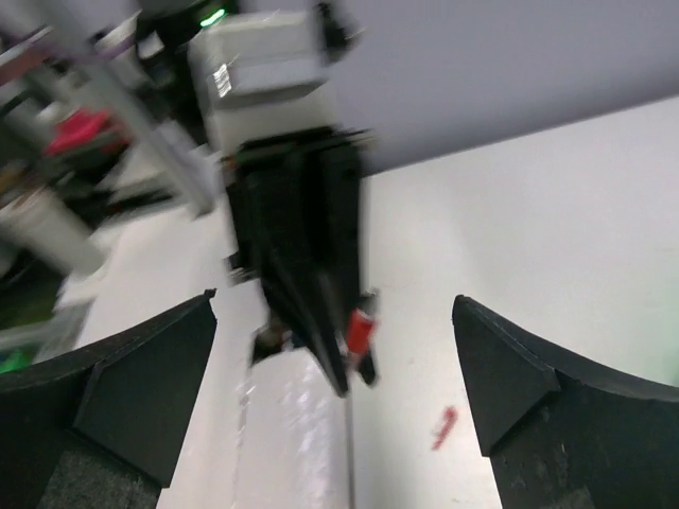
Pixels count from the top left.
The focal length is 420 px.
The scene depth at the point at column 39, row 442 is 6.6 centimeters.
Relative to the camera, the point at column 284, row 315 sits at a depth of 24.6 centimeters.
From the viewpoint of this photo, the point at column 375, row 98 is 72.8 centimeters away.
The point at column 375, row 98 lies at a distance from the point at column 284, row 315 of about 57.8 centimeters.
The point at column 423, row 472 has a depth from the camera of 45.4 centimeters.
The distance separating the point at column 552, row 60 and the point at column 423, row 472 is roughly 67.0 centimeters.
Out of the point at column 552, row 60 and the point at column 264, row 113, the one further from the camera is the point at column 552, row 60.
